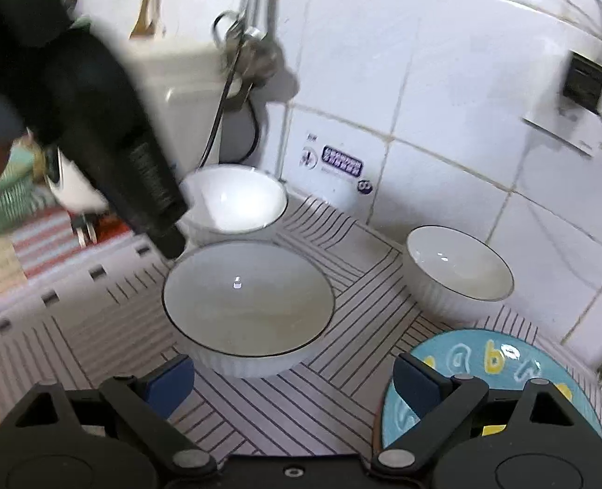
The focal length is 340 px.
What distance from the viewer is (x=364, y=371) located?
25.9 centimetres

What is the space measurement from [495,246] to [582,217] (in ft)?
0.368

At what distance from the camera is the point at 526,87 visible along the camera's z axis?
10.54 inches

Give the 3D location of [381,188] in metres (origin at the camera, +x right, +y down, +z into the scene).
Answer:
(0.100, -0.071, 0.422)

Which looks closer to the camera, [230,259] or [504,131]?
[230,259]

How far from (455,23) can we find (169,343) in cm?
41.2

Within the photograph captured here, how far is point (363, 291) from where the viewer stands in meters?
0.340

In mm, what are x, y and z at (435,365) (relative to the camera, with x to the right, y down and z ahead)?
(99, 86, 229)

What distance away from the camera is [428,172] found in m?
0.376

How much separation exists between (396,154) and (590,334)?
32.4 cm

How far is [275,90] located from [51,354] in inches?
16.84

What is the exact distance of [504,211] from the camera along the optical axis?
0.333 meters

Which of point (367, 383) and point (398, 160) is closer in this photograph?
point (367, 383)

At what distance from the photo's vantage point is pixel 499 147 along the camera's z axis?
12.32 inches

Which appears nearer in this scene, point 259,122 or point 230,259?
point 230,259

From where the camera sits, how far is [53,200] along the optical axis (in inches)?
15.90

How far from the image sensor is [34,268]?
294 millimetres
